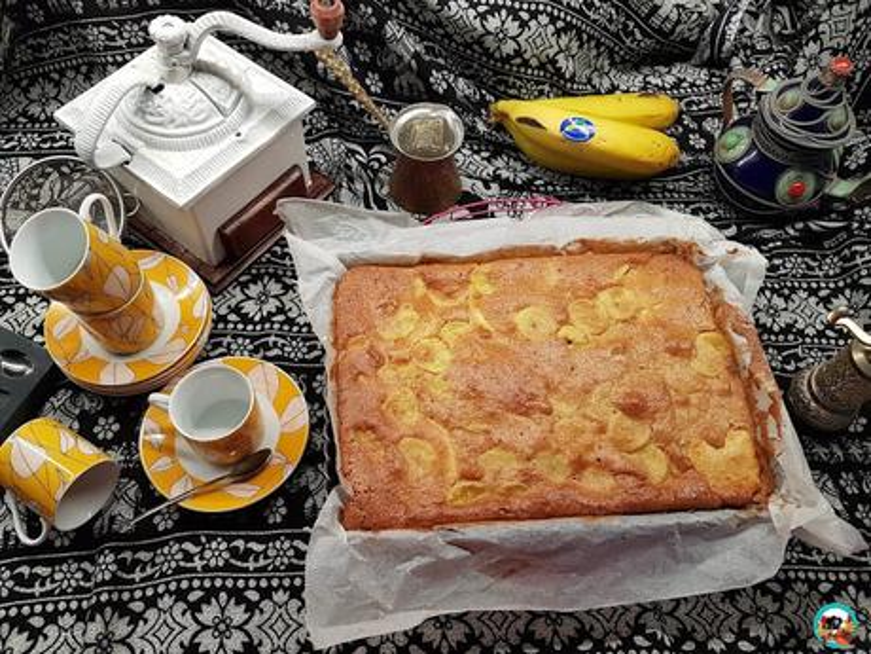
Between the bunch of bananas near x=595, y=133 and the golden baked crust near x=544, y=391, the nearer to the camera turns out to be the golden baked crust.
Between pixel x=42, y=18 and the saucer with yellow pattern near x=197, y=471, the nearer to the camera turns out to be the saucer with yellow pattern near x=197, y=471.
Between pixel x=712, y=109 and pixel x=247, y=88, the nearer to the camera turns out to be pixel x=247, y=88.
Between the wooden base of grinder near x=241, y=230 and pixel x=640, y=476, the nearer to the camera turns out to be pixel x=640, y=476.
As the crow flies, the bunch of bananas near x=595, y=133 to the yellow patterned cup near x=74, y=258 is 0.415m.
